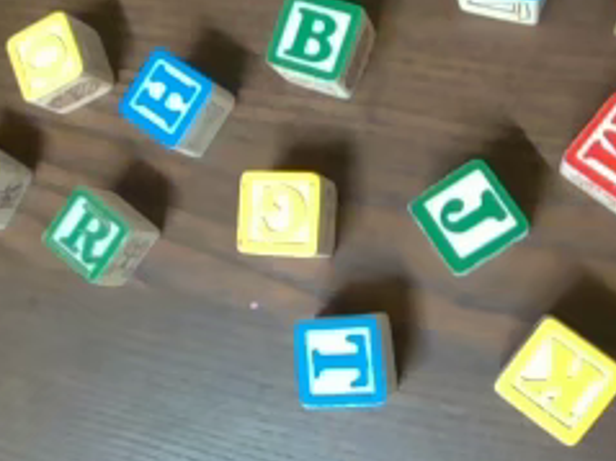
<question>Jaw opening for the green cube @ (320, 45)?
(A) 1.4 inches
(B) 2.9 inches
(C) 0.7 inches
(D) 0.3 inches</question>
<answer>A</answer>
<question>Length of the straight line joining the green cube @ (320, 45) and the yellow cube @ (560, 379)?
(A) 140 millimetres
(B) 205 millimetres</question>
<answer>A</answer>
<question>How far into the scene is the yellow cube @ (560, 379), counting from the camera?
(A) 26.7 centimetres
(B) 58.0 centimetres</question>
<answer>A</answer>
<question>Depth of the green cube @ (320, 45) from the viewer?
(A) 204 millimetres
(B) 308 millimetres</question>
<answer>B</answer>
